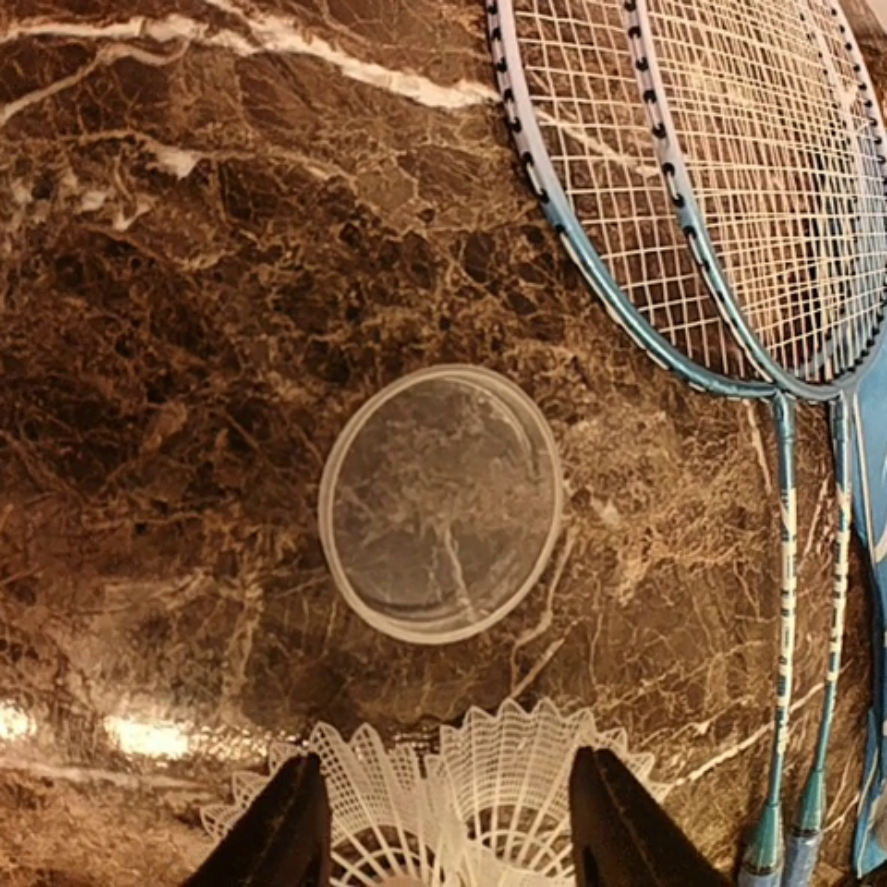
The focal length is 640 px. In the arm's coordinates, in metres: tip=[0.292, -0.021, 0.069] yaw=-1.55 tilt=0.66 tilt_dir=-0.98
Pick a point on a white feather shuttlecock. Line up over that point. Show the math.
White feather shuttlecock: pixel (499, 765)
Where the gripper would land: (316, 663)
Gap right in the picture ≈ 0.054 m
Gap up in the picture ≈ -0.048 m
Picture right, in the arm's axes = (cos(yaw), sin(yaw)) = (cos(-1.55), sin(-1.55)) = (0.021, -1.000)
Picture up, in the arm's axes = (-sin(yaw), cos(yaw)) = (1.000, 0.021)
Move = gap right × picture right + gap up × picture up = 0.054 × (0.021, -1.000) + (-0.048) × (1.000, 0.021) = (-0.047, -0.055) m
New position = tip + move = (0.292, -0.021) + (-0.047, -0.055) = (0.245, -0.076) m
Length of the move = √((-0.047)² + (-0.055)²) = 0.072 m
Lined up before moving (within 0.02 m)? 0.072 ≥ 0.02, so no
